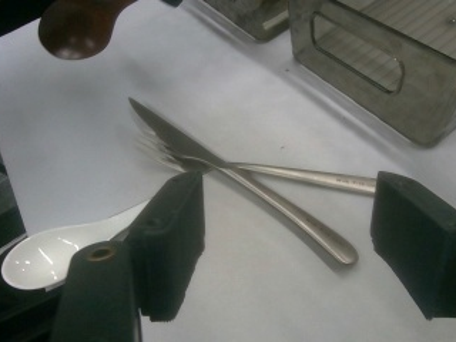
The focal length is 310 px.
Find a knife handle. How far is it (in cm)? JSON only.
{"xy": [332, 242], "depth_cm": 18.9}
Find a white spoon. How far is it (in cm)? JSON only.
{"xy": [34, 267], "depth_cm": 20.3}
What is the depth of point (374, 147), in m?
0.227
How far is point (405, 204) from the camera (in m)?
0.083
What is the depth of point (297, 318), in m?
0.178
